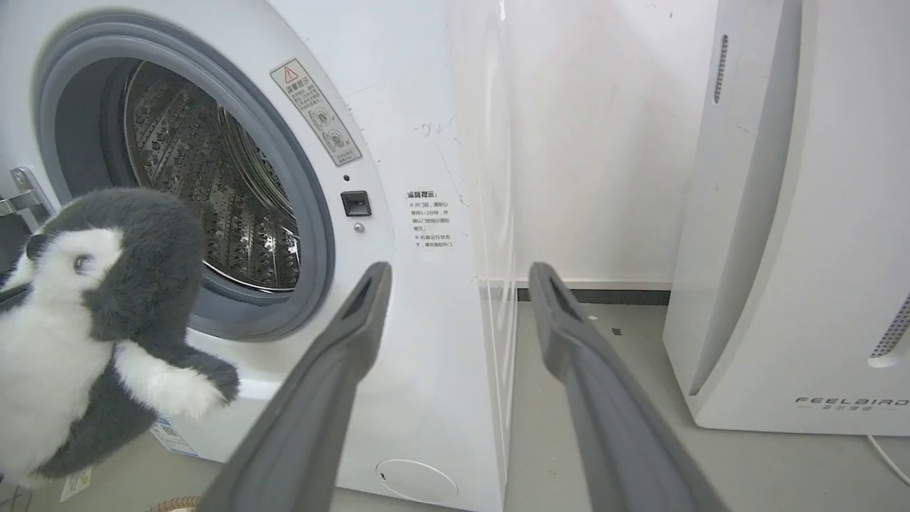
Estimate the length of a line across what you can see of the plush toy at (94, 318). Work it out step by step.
Actual size ≈ 17.0 cm
Endpoints: (67, 204), (124, 444)
Size in pixels = √((124 - 67)² + (444 - 204)²) = 247 px
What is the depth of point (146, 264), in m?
0.23
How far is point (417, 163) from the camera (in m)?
0.24
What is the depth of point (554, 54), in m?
0.63
